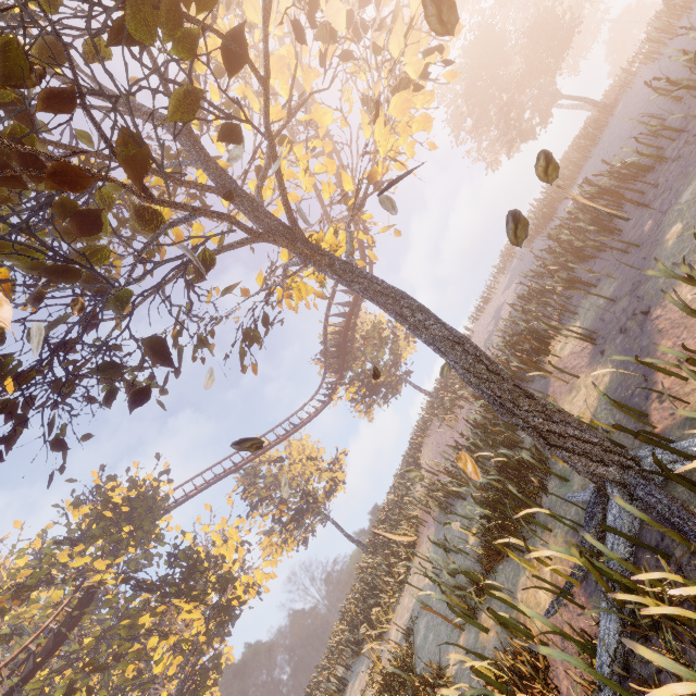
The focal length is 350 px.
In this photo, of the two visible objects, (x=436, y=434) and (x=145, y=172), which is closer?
(x=145, y=172)

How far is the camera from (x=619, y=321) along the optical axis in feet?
25.0

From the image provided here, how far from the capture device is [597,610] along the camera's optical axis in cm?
353

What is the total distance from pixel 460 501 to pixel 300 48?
14336 mm

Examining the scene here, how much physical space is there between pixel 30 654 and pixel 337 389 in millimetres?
21001

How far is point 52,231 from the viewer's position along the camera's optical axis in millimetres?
3377

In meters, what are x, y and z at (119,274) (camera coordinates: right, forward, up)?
(-6.49, 9.86, 2.08)

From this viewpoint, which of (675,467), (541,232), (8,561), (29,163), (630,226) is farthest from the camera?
(8,561)

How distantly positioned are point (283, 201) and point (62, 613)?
82.4 feet

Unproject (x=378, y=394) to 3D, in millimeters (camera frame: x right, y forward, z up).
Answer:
(2583, 29000, -3852)

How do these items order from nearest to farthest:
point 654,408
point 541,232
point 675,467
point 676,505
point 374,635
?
1. point 676,505
2. point 675,467
3. point 654,408
4. point 374,635
5. point 541,232

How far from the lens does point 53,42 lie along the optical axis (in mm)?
3406

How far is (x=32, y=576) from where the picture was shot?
1859cm

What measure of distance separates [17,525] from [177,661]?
26.6 m

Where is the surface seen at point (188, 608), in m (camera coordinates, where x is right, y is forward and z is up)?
(-7.89, 17.23, -12.90)

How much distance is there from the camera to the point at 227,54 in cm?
352

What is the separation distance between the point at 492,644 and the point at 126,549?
23.5m

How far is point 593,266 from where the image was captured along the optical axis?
36.2ft

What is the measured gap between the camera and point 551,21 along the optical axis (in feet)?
78.6

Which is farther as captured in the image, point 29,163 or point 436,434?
point 436,434

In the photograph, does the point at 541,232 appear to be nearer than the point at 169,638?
No

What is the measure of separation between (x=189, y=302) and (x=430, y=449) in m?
22.7

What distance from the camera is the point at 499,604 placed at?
22.5ft
